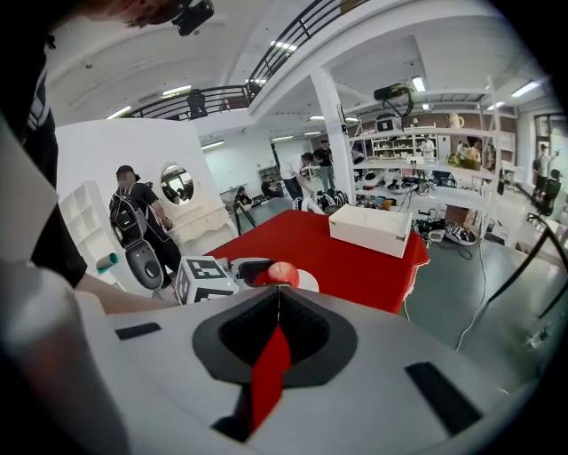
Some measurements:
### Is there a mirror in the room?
Yes, there is a mirror near the person with the backpack.

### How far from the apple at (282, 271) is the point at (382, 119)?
~7 feet

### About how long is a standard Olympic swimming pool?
An Olympic swimming pool is 50 metres long.

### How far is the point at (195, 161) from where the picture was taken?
~5 feet

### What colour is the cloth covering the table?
The tablecloth is red.

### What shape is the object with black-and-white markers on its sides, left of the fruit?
Roughly a cube

